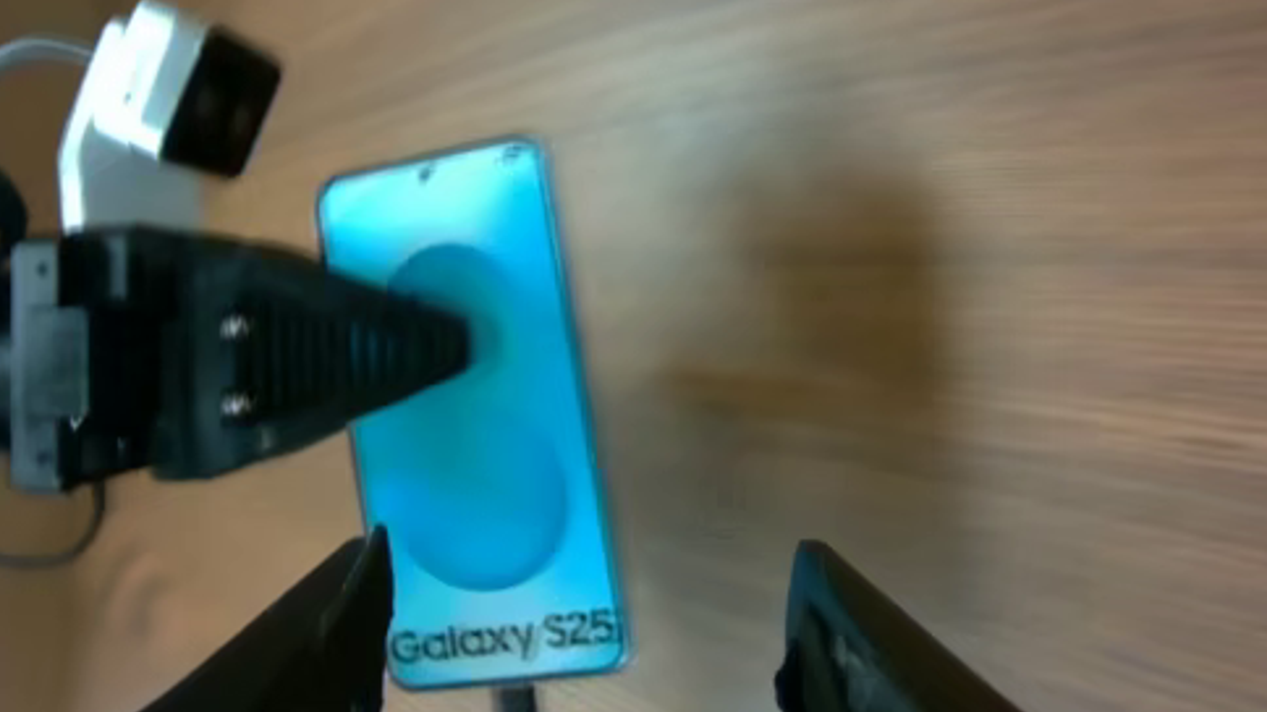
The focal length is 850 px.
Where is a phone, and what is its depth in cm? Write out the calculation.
Location: (435, 226)
Edge pixels: (425, 158), (513, 679)
Size in the image = √((513 − 425)² + (679 − 158)²) = 528 px
Physical size ≈ 14.1 cm
Distance from the camera = focal length × physical size ÷ size in the image = 850 × 14.1 ÷ 528 = 22.7 cm
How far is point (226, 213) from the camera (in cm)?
63.7
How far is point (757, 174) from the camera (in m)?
0.314
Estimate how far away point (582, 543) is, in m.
0.218
